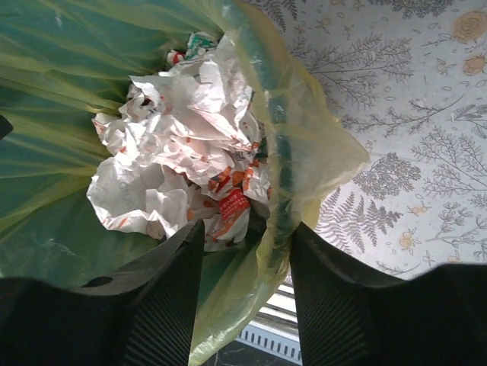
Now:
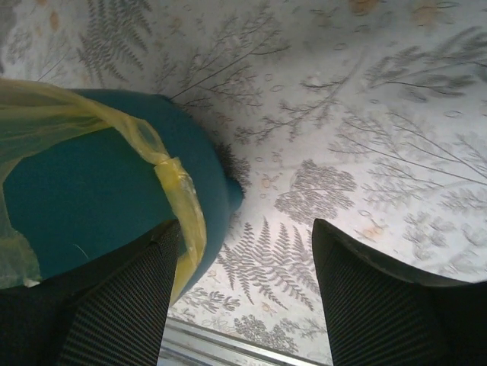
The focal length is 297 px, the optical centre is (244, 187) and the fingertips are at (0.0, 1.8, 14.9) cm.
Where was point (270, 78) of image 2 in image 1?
[388, 90]
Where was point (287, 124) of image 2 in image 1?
[387, 125]
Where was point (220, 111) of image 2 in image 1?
[335, 99]
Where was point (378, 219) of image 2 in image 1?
[426, 202]
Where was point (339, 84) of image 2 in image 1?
[437, 111]
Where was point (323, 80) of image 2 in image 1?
[427, 105]
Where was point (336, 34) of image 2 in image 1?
[447, 80]
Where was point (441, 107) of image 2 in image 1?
out of view
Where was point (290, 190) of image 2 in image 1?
[370, 170]
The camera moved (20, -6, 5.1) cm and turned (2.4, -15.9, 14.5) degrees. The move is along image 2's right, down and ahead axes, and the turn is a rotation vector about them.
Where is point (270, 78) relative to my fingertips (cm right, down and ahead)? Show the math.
In image 1: (388, 90)
Lens distortion: small
Corrected for the turn = (388, 90) rotated by (-2.4, 15.9, -14.5) degrees = (469, 37)
Disparity in x = 469 − 270 = 199 px
Pixels from centre = 469 − 244 = 225 px
Depth = (focal length × move right − pixels from centre × move ahead) ÷ disparity = (297 × 20 − 225 × 5.1) ÷ 199 = (5940 − 1147.5) ÷ 199 = 4792.5 ÷ 199 = 24.1 cm
Right of the camera = (x − centre x) × depth ÷ focal length = (270 − 244) × 24.1 ÷ 297 = 2.1 cm
Down from the camera = (y − centre y) × depth ÷ focal length = (78 − 187) × 24.1 ÷ 297 = -8.8 cm
From the fingertips = (right, down, depth) − fingertips = (2.1, -8.8, 24.1) − (0.0, 1.8, 14.9) = (2.1, -10.6, 9.2) cm
If I closed now, would that point be between the fingertips? no
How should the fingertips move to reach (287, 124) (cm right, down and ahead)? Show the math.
In image 1: (387, 125)
Lens distortion: small
Corrected for the turn = (387, 125) rotated by (-2.4, 15.9, -14.5) degrees = (480, 76)
Disparity in x = 480 − 287 = 193 px
Pixels from centre = 480 − 244 = 236 px
Depth = (focal length × move right − pixels from centre × move ahead) ÷ disparity = (297 × 20 − 236 × 5.1) ÷ 193 = (5940 − 1203.6) ÷ 193 = 4736.4 ÷ 193 = 24.5 cm
Right of the camera = (x − centre x) × depth ÷ focal length = (287 − 244) × 24.5 ÷ 297 = 3.5 cm
Down from the camera = (y − centre y) × depth ÷ focal length = (124 − 187) × 24.5 ÷ 297 = -5.2 cm
From the fingertips = (right, down, depth) − fingertips = (3.5, -5.2, 24.5) − (0.0, 1.8, 14.9) = (3.5, -7.0, 9.6) cm
If I closed now, would that point be between the fingertips? no
